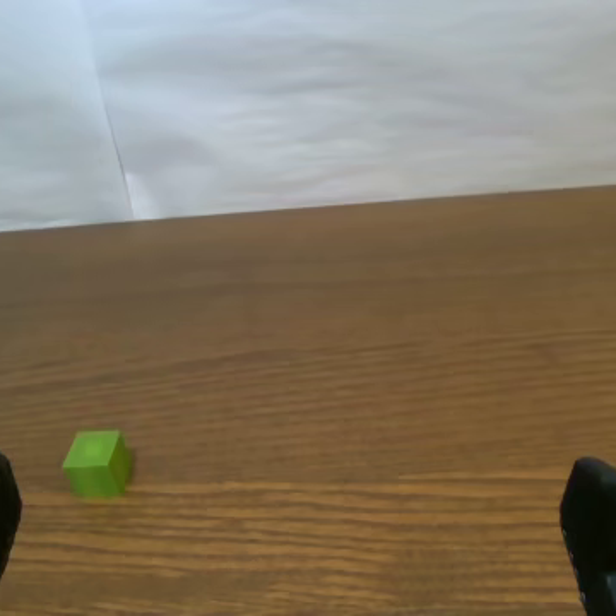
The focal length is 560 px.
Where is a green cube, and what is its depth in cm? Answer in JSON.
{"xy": [96, 464], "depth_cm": 30.3}
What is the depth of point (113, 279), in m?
0.538
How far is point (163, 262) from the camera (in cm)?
55.9
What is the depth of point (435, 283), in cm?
47.3
